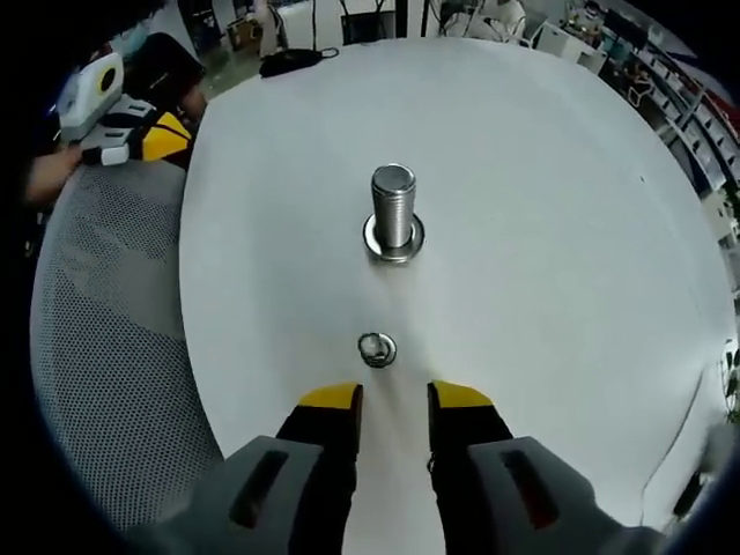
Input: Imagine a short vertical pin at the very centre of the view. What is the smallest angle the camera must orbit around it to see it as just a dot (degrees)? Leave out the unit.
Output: 20
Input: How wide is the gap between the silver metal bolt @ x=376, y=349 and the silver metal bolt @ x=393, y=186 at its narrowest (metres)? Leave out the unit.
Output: 0.05
